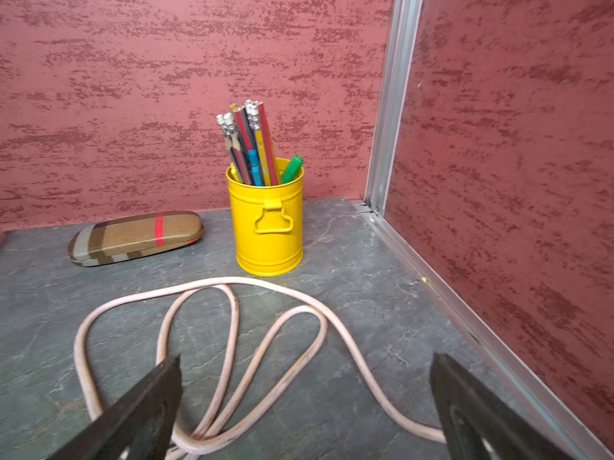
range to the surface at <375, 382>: 8.3 inches.
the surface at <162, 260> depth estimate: 13.7 inches.
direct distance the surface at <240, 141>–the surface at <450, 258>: 13.1 inches.
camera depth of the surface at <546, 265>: 10.4 inches.
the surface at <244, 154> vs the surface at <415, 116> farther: The surface at <415, 116>.
